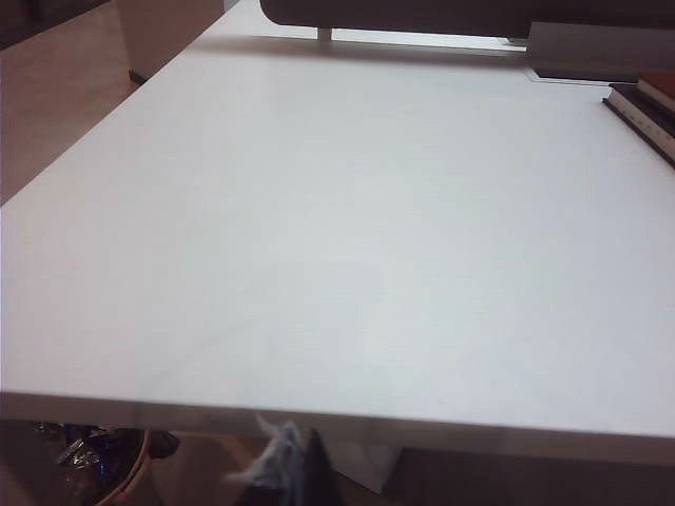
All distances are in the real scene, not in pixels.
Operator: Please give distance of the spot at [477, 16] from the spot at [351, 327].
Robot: Roughly 64.3 cm in a straight line.
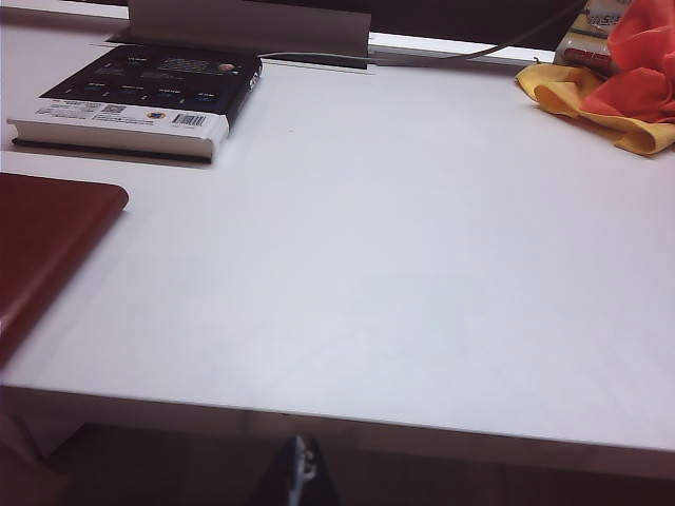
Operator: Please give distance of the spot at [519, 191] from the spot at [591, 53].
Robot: Roughly 33.3 cm in a straight line.
